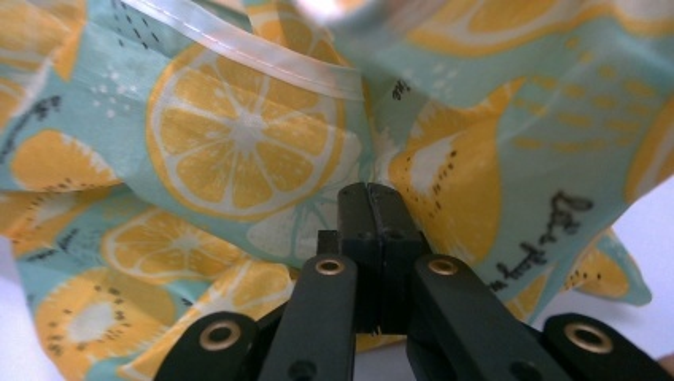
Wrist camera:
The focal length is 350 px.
Estimate how far the surface at 137,188 lies from the surface at 412,188 in the physical scene.
[a] 0.102 m
[b] 0.164 m
=> a
i need the depth for the surface at 143,119
[a] 0.130 m
[b] 0.232 m
=> a
If I drew a straight line from the surface at 72,319 to the surface at 474,221, how long would it be?
[a] 0.270 m
[b] 0.065 m
[c] 0.132 m
[d] 0.032 m
=> c
Which is closer to where the photo was taken from, the surface at 474,221 or the surface at 72,319?
[a] the surface at 72,319
[b] the surface at 474,221
=> b
What's the length of the vector from the surface at 143,119 to the surface at 455,230?
[a] 0.118 m
[b] 0.248 m
[c] 0.056 m
=> a
